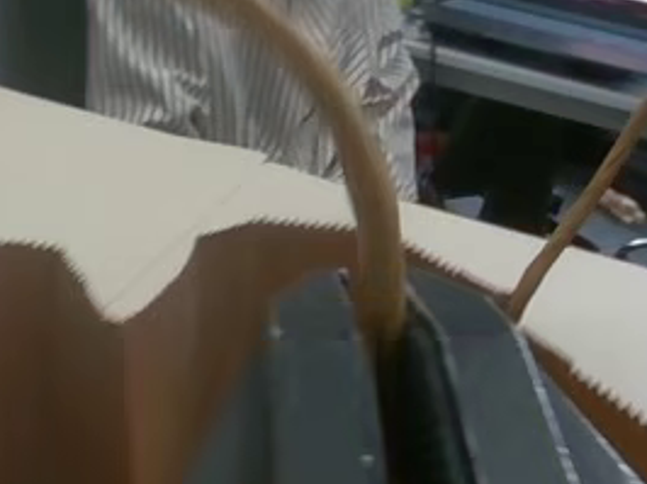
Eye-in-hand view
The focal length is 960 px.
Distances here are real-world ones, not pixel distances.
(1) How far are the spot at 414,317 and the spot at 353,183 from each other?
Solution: 1.3 cm.
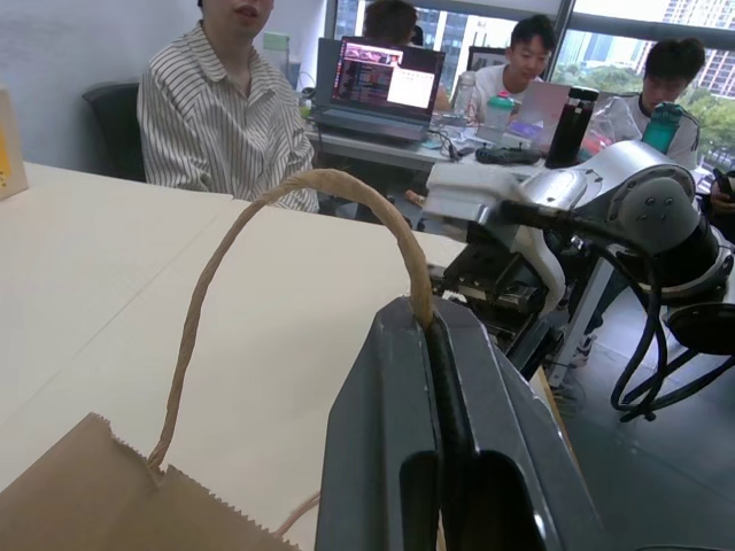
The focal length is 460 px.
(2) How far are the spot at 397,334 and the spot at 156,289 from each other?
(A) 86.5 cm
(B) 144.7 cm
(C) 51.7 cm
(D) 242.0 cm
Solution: C
